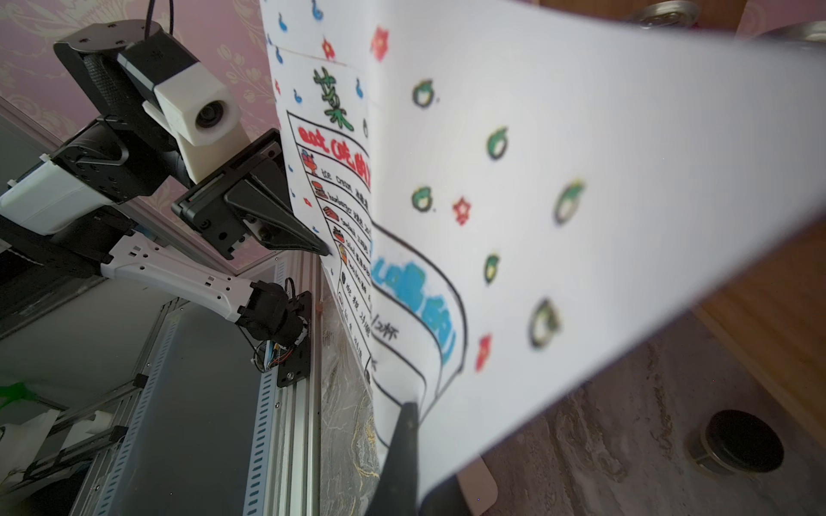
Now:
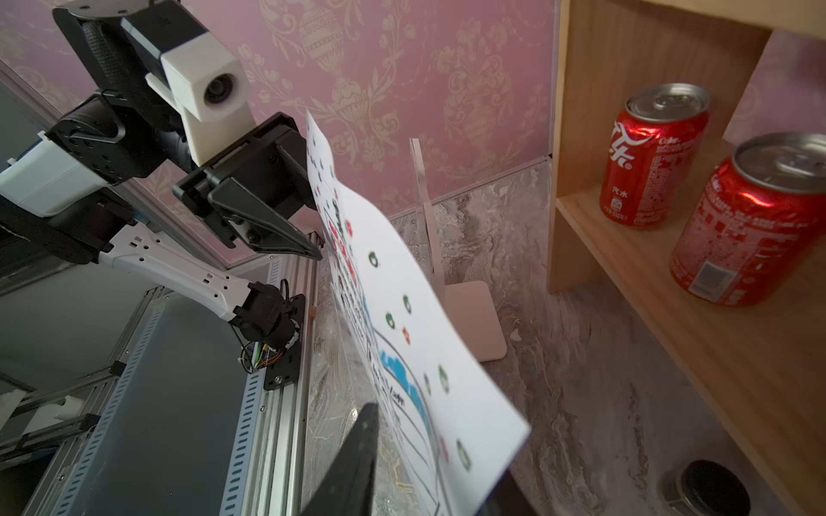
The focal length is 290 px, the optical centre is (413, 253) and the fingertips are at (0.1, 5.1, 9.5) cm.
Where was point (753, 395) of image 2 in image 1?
[775, 327]
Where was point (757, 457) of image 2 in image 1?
[783, 392]
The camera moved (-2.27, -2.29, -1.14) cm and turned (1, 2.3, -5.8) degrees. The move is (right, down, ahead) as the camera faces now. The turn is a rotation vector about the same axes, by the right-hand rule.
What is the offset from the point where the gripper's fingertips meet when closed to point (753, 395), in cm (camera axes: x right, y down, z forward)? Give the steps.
Same point in image 1: (775, 327)
Lens distortion: small, but non-square pixels can throw off triangulation
Depth ≈ 20.2 cm
Right of the camera ≈ 23.7 cm
Down from the camera ≈ 9.3 cm
Offset = (right, down, depth) - fingertips = (23.7, 9.3, 20.2) - (0.1, 5.1, 9.5) = (23.6, 4.2, 10.7) cm
If I closed now, would that point be between the fingertips? no
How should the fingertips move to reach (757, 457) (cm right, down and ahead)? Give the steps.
Same point in image 1: (783, 392)
Lens distortion: small, but non-square pixels can throw off triangulation
Depth ≈ 18.8 cm
Right of the camera ≈ 22.4 cm
Down from the camera ≈ 12.4 cm
Offset = (right, down, depth) - fingertips = (22.4, 12.4, 18.8) - (0.1, 5.1, 9.5) = (22.3, 7.3, 9.3) cm
If I closed now, would that point be between the fingertips? no
